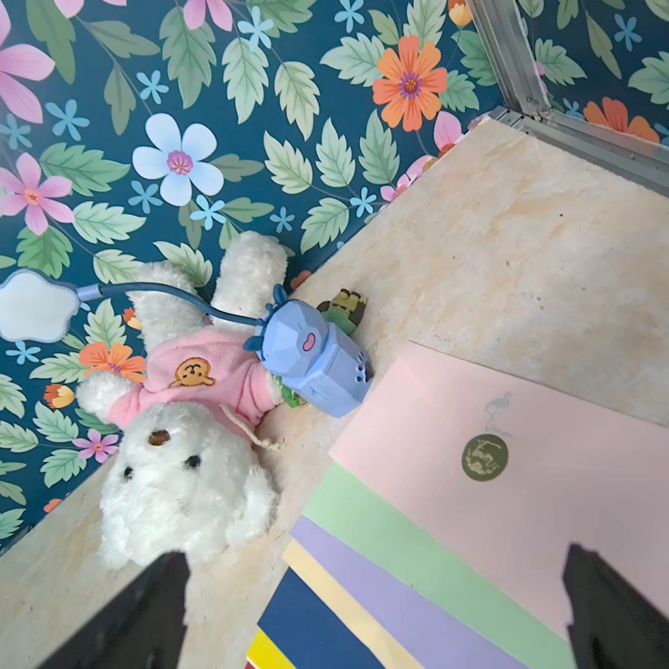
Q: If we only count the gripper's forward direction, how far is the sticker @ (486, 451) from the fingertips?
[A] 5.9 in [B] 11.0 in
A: A
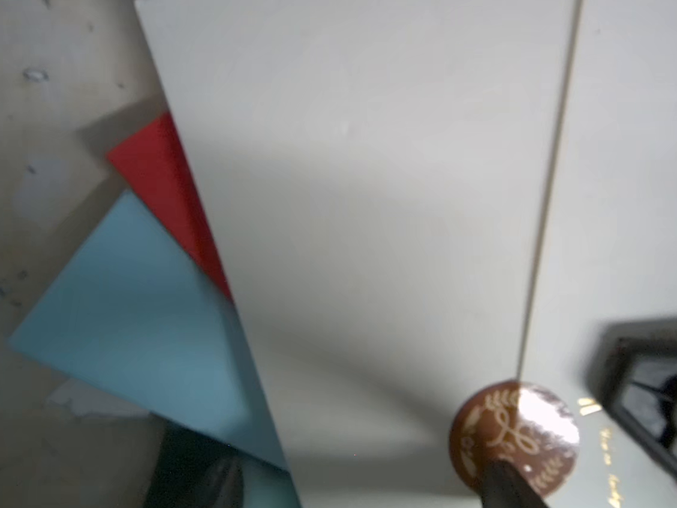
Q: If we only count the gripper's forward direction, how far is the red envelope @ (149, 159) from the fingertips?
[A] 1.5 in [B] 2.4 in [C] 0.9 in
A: C
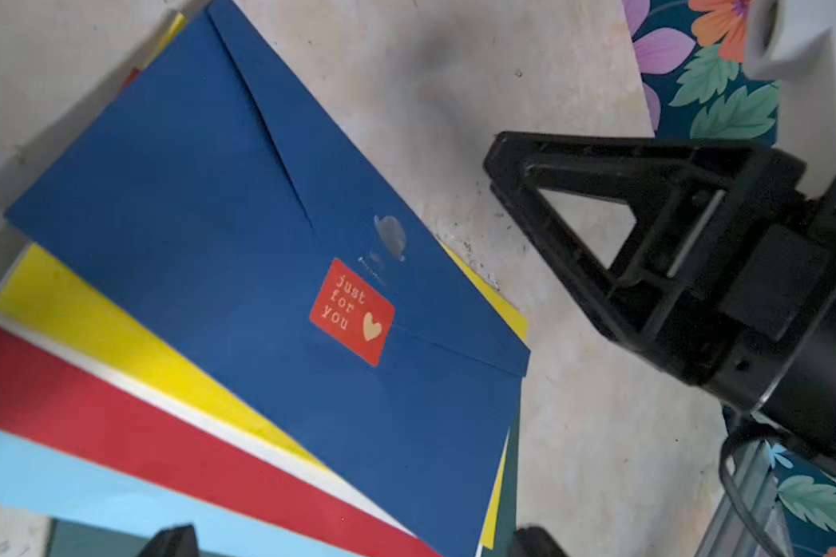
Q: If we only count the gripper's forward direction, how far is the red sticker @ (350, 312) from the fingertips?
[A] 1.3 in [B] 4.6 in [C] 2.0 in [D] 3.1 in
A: B
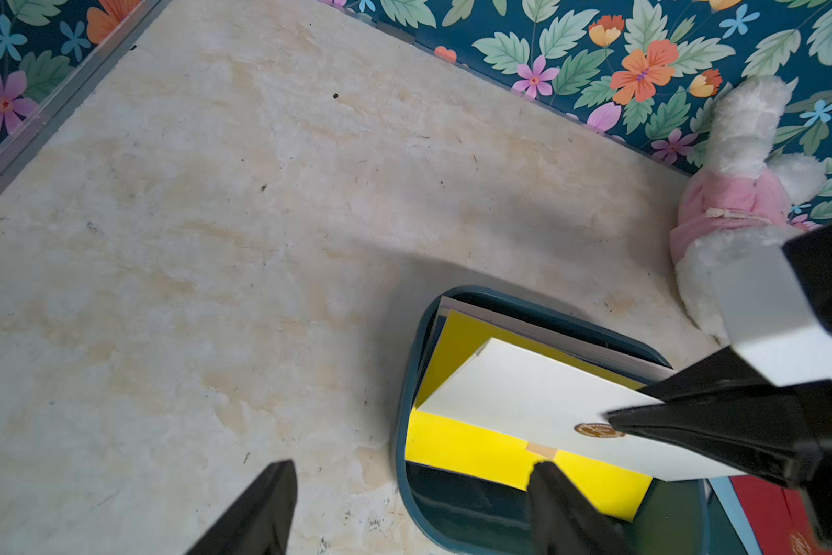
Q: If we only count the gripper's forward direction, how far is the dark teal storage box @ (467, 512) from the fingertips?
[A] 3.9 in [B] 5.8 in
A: A
